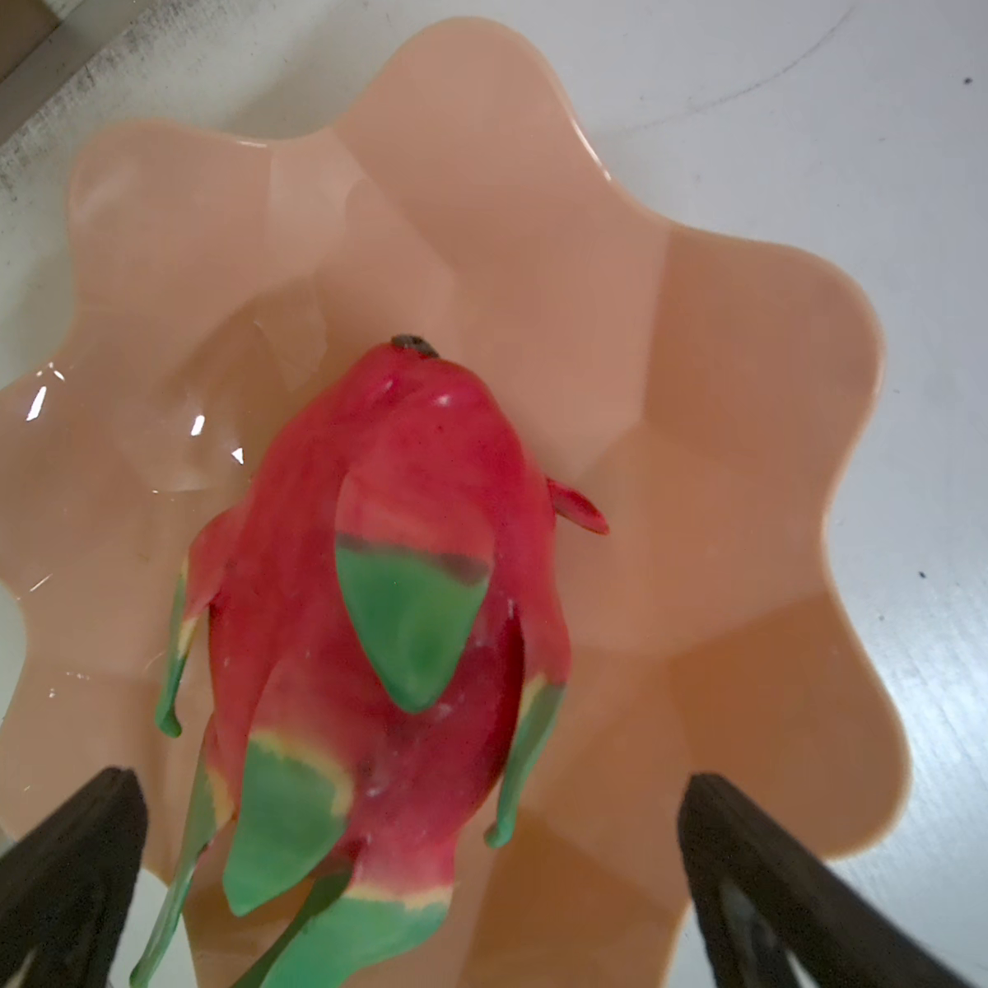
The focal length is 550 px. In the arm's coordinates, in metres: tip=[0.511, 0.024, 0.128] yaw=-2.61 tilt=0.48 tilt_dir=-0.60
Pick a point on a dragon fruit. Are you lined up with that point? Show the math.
Dragon fruit: at (395, 529)
Where the gripper would land: (420, 776)
Gap right in the image ≈ -0.003 m
Gap up in the image ≈ 0.045 m
Image right, in the arm's axes = (cos(yaw), sin(yaw)) = (cos(-2.61), sin(-2.61)) = (-0.862, -0.507)
Image up, in the arm's axes = (-sin(yaw), cos(yaw)) = (0.507, -0.862)
Move = gap right * image right + gap up * image up = -0.003 * (-0.862, -0.507) + 0.045 * (0.507, -0.862) = (0.025, -0.037) m
New position = tip + move = (0.511, 0.024) + (0.025, -0.037) = (0.536, -0.013) m
Length of the move = sqrt(0.025^2 + (-0.037)^2) = 0.045 m
Lined up (within 0.02 m)? 0.045 >= 0.02, so no
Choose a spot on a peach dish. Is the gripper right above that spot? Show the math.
Peach dish: at (737, 342)
Where the gripper would land: (420, 776)
Gap right in the image ≈ 0.067 m
Gap up in the image ≈ 0.082 m
Image right, in the arm's axes = (cos(yaw), sin(yaw)) = (cos(-2.61), sin(-2.61)) = (-0.862, -0.507)
Image up, in the arm's axes = (-sin(yaw), cos(yaw)) = (0.507, -0.862)
Move = gap right * image right + gap up * image up = 0.067 * (-0.862, -0.507) + 0.082 * (0.507, -0.862) = (-0.016, -0.105) m
New position = tip + move = (0.511, 0.024) + (-0.016, -0.105) = (0.495, -0.081) m
Length of the move = sqrt((-0.016)^2 + (-0.105)^2) = 0.106 m
Lined up (within 0.02 m)? 0.106 >= 0.02, so no
